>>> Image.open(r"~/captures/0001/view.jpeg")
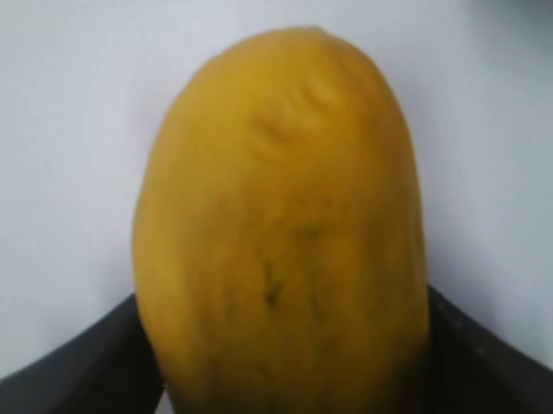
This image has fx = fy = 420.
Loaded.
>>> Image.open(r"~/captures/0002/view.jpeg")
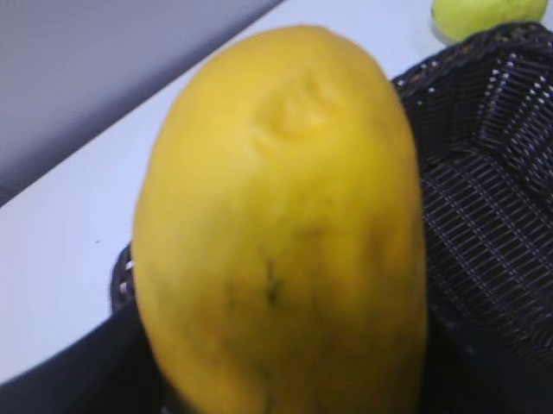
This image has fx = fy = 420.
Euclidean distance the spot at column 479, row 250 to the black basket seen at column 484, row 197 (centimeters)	3.6
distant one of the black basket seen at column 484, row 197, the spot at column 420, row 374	black basket seen at column 484, row 197
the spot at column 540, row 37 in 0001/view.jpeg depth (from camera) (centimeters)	11.8
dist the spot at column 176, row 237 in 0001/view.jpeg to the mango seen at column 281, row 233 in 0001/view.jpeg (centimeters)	1.9
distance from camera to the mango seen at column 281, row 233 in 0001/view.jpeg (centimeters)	7.0
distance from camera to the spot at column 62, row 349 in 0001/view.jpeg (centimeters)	8.1
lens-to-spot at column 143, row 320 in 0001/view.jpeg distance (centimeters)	8.4
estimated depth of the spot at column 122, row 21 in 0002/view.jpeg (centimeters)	33.5
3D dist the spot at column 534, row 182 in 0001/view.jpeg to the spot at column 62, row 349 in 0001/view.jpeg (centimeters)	12.6
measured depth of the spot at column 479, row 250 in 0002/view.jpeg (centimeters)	27.8
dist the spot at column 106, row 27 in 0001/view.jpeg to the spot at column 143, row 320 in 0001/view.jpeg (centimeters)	7.7
